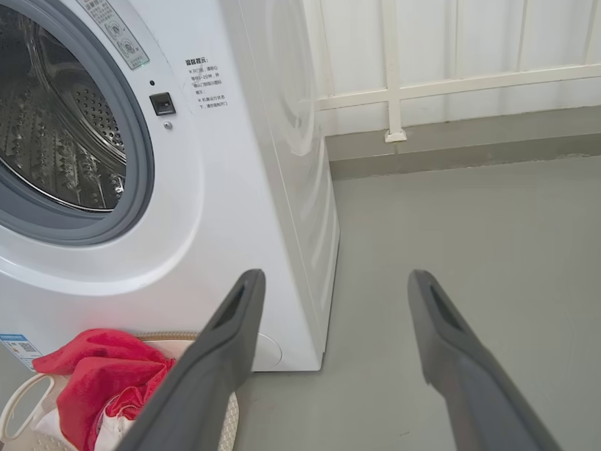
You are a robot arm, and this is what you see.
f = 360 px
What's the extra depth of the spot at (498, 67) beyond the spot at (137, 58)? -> 805mm farther.
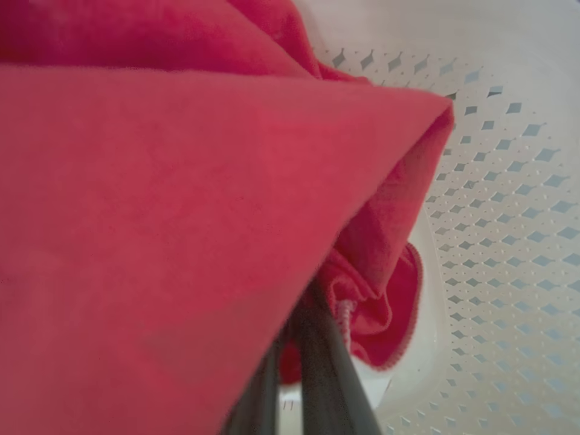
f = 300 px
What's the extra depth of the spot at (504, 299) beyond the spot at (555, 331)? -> 24mm farther.
